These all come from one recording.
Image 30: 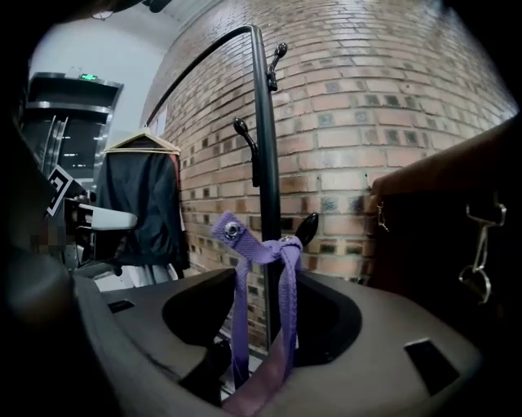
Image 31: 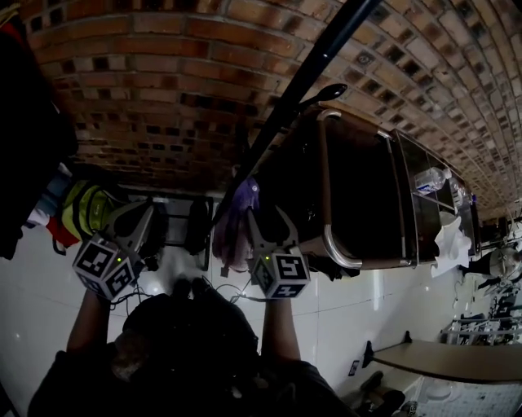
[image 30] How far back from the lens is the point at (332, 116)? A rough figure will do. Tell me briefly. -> 281 mm from the camera.
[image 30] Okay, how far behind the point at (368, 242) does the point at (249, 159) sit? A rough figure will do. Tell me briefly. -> 148 mm.
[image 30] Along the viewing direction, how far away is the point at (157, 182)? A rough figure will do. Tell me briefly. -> Its depth is about 545 mm.
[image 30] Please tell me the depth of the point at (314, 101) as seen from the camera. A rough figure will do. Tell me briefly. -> 296 mm from the camera.
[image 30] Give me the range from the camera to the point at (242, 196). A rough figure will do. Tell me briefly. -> About 449 mm.
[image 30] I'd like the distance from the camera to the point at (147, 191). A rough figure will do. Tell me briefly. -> Close to 525 mm.
